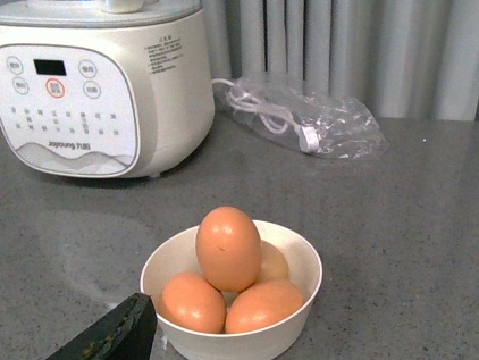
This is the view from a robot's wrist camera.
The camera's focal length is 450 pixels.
**Question:** Relative to the bowl at (220,351), is the gripper positioned on the left or the right in this image?
**Answer:** right

**Question:** Tell me: which way should the gripper move sideways to line up with the egg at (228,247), left or right?
**Answer:** left

**Question:** Would the fingertips go beyond being level with the egg if the gripper moved 30 cm the way it points? Yes or no?
**Answer:** yes

